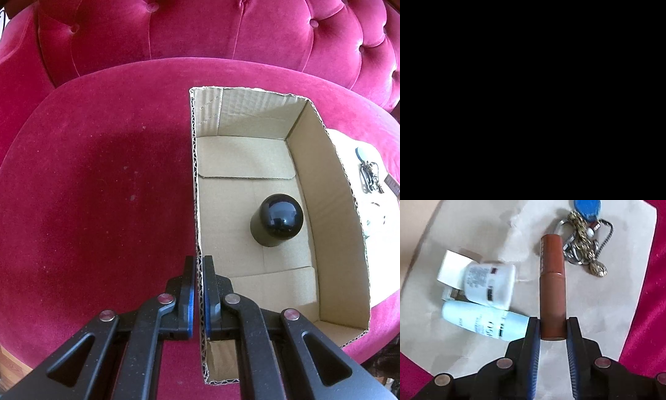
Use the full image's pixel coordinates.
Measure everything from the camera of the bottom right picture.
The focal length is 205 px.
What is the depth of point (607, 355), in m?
0.174
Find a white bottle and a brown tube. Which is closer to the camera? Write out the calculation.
White bottle: at (490, 285), depth ≈ 15.5 cm
Brown tube: at (552, 279), depth ≈ 12.6 cm
Depths: 12.6 < 15.5
Answer: brown tube
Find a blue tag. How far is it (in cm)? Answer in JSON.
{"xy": [587, 204], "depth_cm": 19.7}
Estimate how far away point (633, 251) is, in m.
0.192
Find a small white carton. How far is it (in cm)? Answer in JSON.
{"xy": [453, 267], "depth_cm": 16.7}
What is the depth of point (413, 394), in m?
0.162
